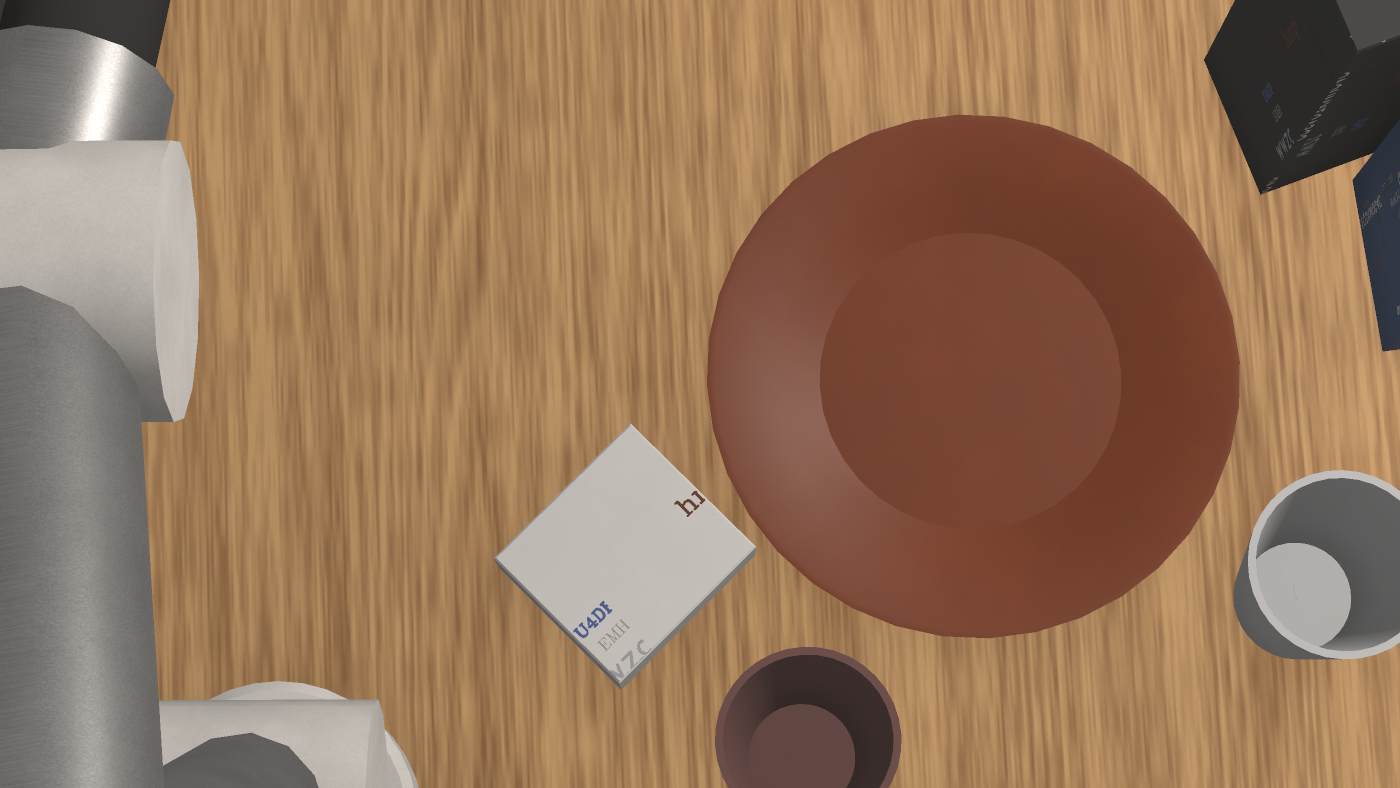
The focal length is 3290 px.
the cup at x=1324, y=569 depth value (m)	1.34
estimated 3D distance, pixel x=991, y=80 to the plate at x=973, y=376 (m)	0.13
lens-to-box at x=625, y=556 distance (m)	1.32
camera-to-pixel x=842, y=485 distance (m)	1.34
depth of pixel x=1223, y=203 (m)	1.37
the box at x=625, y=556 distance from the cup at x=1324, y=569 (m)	0.28
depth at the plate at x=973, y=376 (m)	1.35
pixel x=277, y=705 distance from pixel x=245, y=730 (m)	0.02
